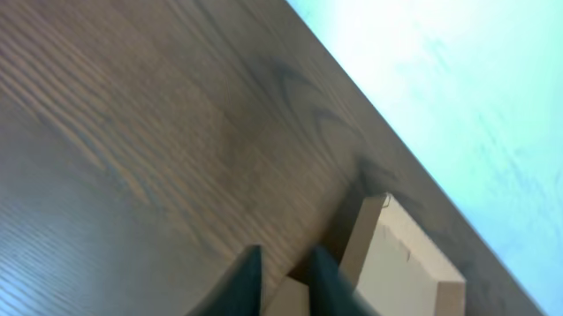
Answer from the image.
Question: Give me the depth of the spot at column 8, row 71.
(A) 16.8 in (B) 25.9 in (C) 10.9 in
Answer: (C)

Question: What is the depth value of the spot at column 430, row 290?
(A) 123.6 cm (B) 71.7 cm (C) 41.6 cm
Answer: (C)

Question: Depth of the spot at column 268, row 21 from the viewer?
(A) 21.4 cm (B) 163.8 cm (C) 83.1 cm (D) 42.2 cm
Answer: (D)

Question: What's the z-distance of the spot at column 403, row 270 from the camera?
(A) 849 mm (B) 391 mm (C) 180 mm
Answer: (B)

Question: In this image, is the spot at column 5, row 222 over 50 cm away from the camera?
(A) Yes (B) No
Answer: (B)

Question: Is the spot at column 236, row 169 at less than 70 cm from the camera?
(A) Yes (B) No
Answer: (A)

